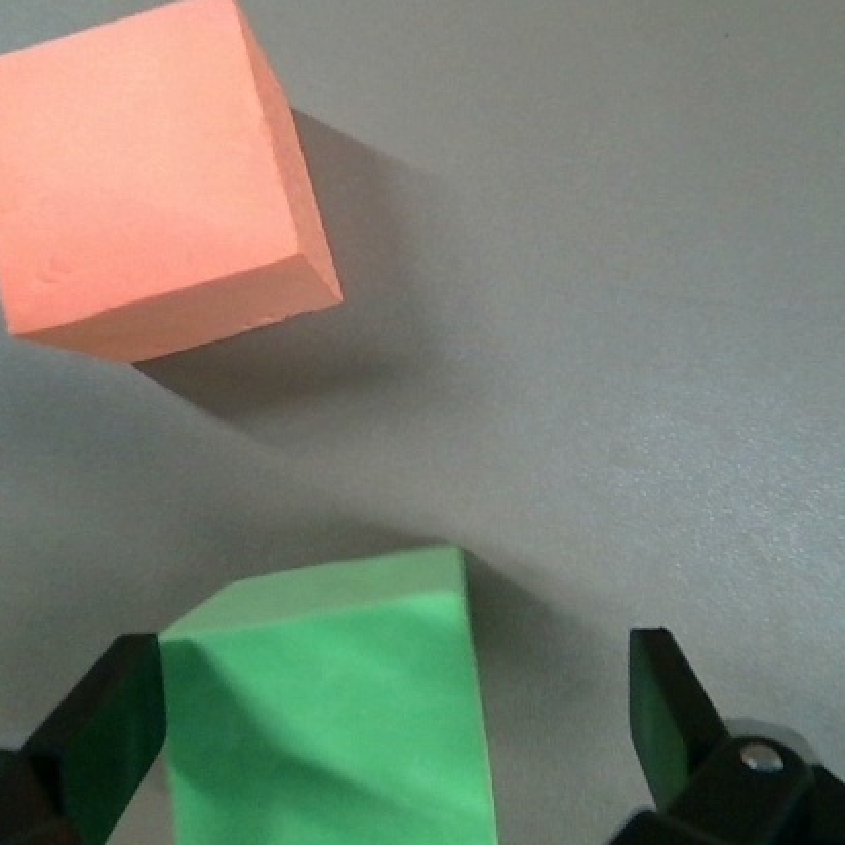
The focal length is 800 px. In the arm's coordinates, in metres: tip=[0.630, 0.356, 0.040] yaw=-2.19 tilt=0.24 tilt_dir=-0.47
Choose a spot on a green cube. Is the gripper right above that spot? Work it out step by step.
Green cube: pixel (325, 714)
Going straight down, the gripper lands at: (397, 644)
Offset right in the picture ≈ -0.012 m
Offset up in the picture ≈ -0.007 m
Picture right, in the arm's axes = (cos(yaw), sin(yaw)) = (cos(-2.19), sin(-2.19)) = (-0.580, -0.814)
Picture up, in the arm's axes = (-sin(yaw), cos(yaw)) = (0.814, -0.580)
Move = offset right * picture right + offset up * picture up = -0.012 * (-0.580, -0.814) + (-0.007) * (0.814, -0.580) = (0.001, 0.014) m
Goal = tip + move = (0.630, 0.356) + (0.001, 0.014) = (0.631, 0.370) m
Length of the move = sqrt(0.001^2 + 0.014^2) = 0.014 m
Lined up (within 0.02 m)? 0.014 < 0.02, so yes
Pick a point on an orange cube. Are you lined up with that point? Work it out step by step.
Orange cube: pixel (136, 175)
Going straight down, the gripper lands at: (397, 644)
Offset right in the picture ≈ -0.052 m
Offset up in the picture ≈ 0.097 m
Picture right, in the arm's axes = (cos(yaw), sin(yaw)) = (cos(-2.19), sin(-2.19)) = (-0.580, -0.814)
Picture up, in the arm's axes = (-sin(yaw), cos(yaw)) = (0.814, -0.580)
Move = offset right * picture right + offset up * picture up = -0.052 * (-0.580, -0.814) + 0.097 * (0.814, -0.580) = (0.109, -0.014) m
Goal = tip + move = (0.630, 0.356) + (0.109, -0.014) = (0.739, 0.342) m
Length of the move = sqrt(0.109^2 + (-0.014)^2) = 0.110 m
Lined up (within 0.02 m)? 0.110 >= 0.02, so no
